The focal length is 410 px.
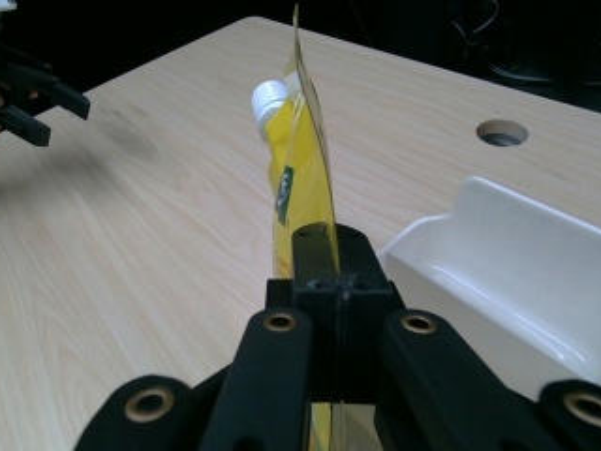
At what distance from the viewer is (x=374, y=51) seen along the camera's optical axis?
589 mm

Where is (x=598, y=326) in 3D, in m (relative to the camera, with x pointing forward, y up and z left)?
(0.245, -0.059, -0.174)

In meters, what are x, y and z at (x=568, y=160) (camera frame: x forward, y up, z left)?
(0.389, 0.061, -0.250)

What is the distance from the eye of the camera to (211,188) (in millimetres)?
430

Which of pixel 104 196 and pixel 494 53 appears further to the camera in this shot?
pixel 494 53

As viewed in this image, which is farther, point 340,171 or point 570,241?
point 340,171

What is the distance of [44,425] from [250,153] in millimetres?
315

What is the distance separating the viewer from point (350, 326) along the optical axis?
7.9cm

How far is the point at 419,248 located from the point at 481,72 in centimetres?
166.3

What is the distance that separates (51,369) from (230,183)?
23.2cm

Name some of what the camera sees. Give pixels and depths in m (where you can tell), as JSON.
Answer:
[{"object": "pouch", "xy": [301, 179]}, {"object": "tray", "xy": [547, 273], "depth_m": 0.257}]

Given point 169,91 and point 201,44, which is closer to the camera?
point 169,91

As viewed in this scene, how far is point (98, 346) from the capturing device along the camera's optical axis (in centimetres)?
31.6

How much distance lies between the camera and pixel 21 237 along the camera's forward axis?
0.419m

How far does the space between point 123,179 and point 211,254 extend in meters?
0.179

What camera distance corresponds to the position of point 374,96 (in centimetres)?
50.7

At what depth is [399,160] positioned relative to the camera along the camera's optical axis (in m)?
0.420

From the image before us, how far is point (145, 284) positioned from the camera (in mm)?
353
